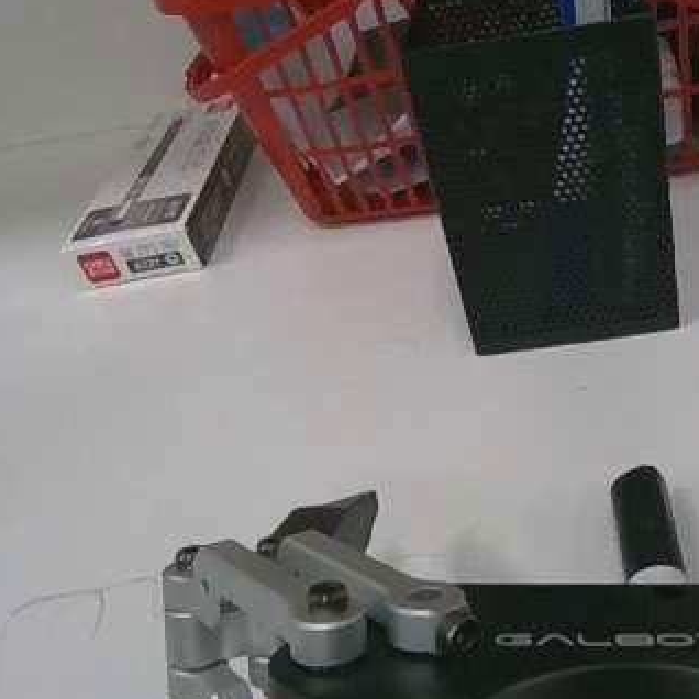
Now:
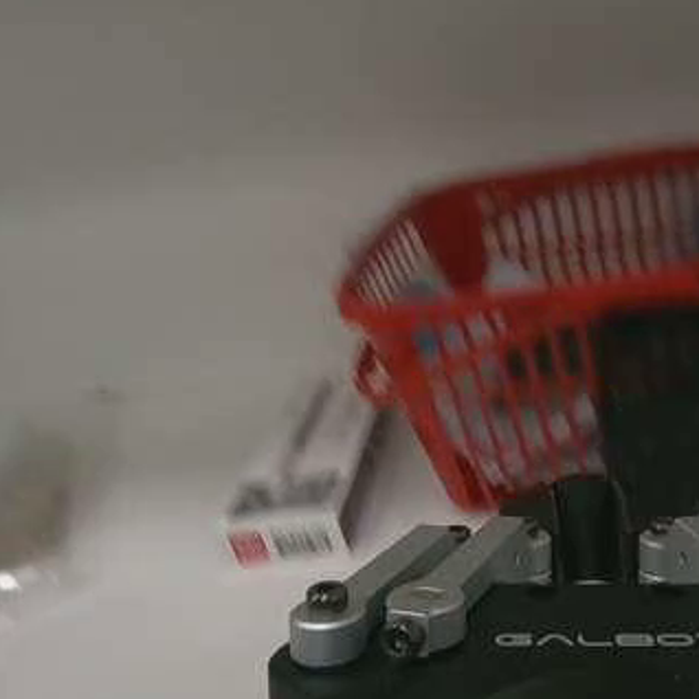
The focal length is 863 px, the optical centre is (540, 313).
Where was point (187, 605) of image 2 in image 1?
[40, 324]
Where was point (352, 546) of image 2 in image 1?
[207, 263]
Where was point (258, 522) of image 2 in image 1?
[107, 244]
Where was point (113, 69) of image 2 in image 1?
out of view
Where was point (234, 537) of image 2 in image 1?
[83, 260]
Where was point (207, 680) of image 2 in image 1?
[61, 382]
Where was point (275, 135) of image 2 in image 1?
out of view
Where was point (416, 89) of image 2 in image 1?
out of view
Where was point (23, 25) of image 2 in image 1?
out of view
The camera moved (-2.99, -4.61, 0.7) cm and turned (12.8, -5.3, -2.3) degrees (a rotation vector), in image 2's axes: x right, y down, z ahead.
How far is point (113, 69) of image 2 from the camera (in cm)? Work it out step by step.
In image 1: out of view, so can't triangulate
Estimated depth ≈ 48.3 cm
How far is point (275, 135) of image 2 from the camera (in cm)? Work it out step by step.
In image 1: out of view, so can't triangulate
Estimated depth ≈ 49.2 cm
